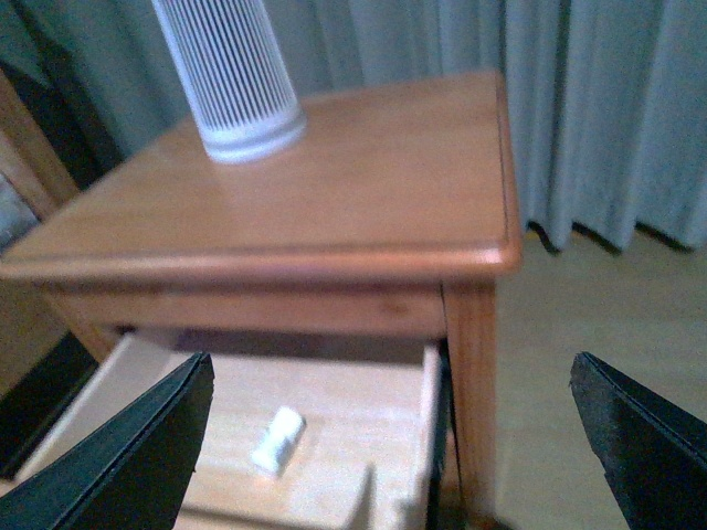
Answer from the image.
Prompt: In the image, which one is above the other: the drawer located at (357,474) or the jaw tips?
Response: the jaw tips

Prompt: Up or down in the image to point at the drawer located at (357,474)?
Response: down

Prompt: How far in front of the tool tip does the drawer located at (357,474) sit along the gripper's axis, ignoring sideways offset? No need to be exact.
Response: 7 inches

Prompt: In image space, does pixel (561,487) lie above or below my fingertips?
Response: below

